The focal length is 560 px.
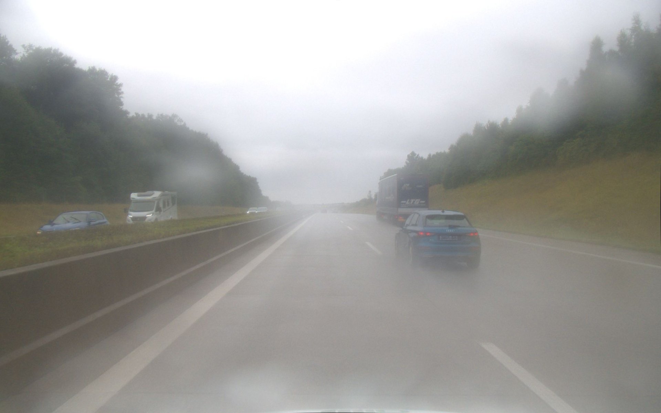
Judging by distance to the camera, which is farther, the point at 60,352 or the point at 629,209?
the point at 629,209

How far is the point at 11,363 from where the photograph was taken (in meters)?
4.38

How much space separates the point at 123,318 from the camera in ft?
22.2

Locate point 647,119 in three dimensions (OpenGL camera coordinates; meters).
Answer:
(25.02, 6.39, -44.67)

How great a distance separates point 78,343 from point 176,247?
4333mm

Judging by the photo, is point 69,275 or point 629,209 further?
point 629,209

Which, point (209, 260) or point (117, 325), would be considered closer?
point (117, 325)

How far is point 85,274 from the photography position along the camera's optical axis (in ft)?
19.8

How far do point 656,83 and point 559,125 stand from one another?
15.4 m

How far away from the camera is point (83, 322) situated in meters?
5.90

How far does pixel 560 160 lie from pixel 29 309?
197 ft

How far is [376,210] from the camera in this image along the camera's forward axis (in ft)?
143

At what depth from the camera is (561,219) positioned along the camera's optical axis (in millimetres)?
37259

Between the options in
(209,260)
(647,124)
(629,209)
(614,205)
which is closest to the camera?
(209,260)

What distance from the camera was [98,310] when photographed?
628cm

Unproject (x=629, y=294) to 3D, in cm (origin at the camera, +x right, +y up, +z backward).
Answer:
(518, -154, -982)

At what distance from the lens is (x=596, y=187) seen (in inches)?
1638

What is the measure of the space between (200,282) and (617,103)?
5333cm

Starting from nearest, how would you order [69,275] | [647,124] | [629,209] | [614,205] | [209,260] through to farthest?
1. [69,275]
2. [209,260]
3. [629,209]
4. [614,205]
5. [647,124]

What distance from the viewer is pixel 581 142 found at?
187 ft

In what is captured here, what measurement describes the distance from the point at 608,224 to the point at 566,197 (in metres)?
12.2

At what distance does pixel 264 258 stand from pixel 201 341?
9.51m

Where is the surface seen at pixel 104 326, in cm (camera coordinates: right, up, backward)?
(-259, -132, -622)
